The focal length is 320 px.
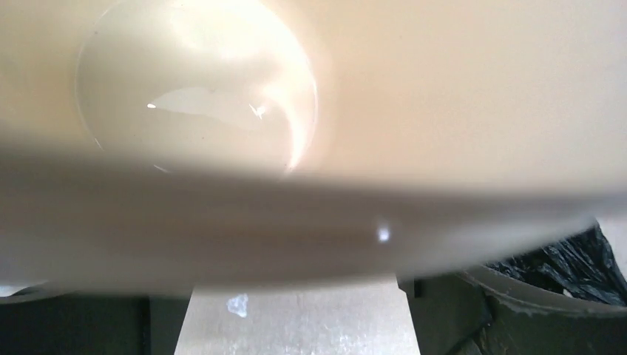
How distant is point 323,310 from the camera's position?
259 millimetres

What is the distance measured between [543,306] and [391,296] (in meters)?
0.232

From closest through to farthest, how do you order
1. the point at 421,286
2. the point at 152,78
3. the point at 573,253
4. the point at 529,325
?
the point at 529,325 → the point at 421,286 → the point at 152,78 → the point at 573,253

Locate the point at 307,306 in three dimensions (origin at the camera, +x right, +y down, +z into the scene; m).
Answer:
(-0.008, 0.101, 0.255)

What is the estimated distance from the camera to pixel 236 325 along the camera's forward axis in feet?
0.765

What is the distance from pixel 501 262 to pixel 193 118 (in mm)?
281

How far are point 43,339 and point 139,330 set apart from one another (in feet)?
0.117

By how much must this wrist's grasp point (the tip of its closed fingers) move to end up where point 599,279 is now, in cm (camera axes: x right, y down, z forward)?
(24.8, 5.9, 12.0)

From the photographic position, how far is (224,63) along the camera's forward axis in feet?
0.734

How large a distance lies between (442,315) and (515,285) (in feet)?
0.080

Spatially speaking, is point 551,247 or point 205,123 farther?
point 551,247

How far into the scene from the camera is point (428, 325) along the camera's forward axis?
11.6cm

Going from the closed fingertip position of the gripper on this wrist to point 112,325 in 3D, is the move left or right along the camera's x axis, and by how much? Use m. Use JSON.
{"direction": "left", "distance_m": 0.049}

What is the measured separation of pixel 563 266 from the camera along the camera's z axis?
0.270 m

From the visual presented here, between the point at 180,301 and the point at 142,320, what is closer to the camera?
the point at 142,320

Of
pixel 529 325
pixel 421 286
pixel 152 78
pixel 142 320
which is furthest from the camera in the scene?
pixel 152 78

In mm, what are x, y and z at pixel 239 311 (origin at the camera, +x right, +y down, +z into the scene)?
(-58, 98, 236)

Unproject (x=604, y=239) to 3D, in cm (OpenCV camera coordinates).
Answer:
(23.3, 4.8, 25.5)

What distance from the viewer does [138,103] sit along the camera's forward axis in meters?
0.211

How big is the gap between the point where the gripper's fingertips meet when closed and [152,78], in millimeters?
154

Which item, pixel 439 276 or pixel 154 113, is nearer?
pixel 439 276

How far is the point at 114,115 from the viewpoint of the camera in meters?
0.206

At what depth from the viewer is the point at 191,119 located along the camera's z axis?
8.70 inches

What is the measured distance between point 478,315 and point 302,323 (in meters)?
0.198

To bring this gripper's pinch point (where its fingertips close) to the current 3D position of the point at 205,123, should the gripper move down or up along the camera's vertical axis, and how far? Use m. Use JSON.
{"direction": "up", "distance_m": 0.065}

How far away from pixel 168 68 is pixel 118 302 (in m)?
0.173

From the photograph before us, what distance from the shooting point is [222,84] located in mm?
226
